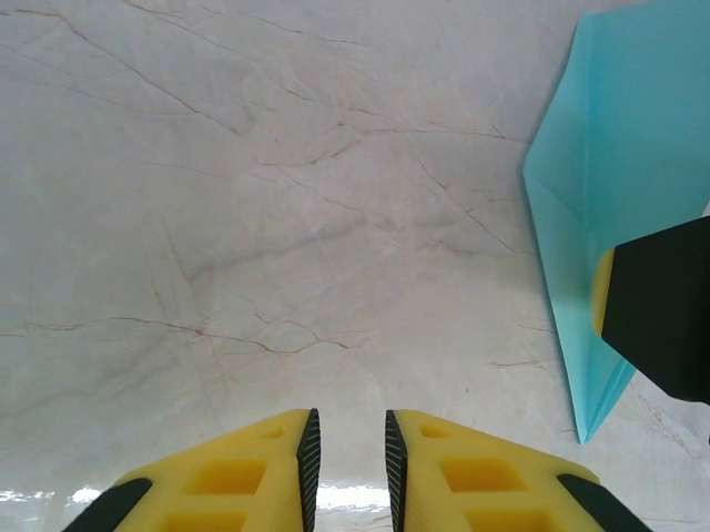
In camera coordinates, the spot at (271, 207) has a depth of 0.150 metres.
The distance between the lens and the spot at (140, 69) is 0.135 metres.
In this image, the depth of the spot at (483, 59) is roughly 0.188 metres.
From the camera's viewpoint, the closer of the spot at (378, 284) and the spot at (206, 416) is the spot at (206, 416).
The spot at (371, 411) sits 0.162 metres from the camera.
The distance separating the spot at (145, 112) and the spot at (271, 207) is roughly 0.049 metres.
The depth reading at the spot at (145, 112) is 0.136 metres.
